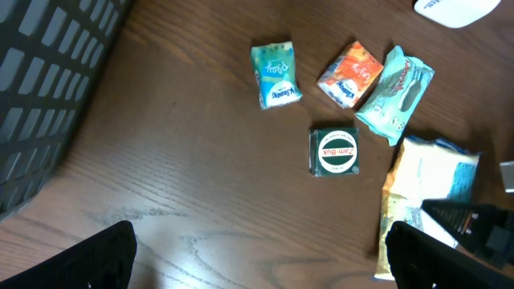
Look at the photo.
### Would moving the gripper 17 centimetres in its pointing direction leave it still before the dark-green box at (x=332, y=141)?
Yes

### Is the dark-green box leftward or rightward of the gripper?
Right

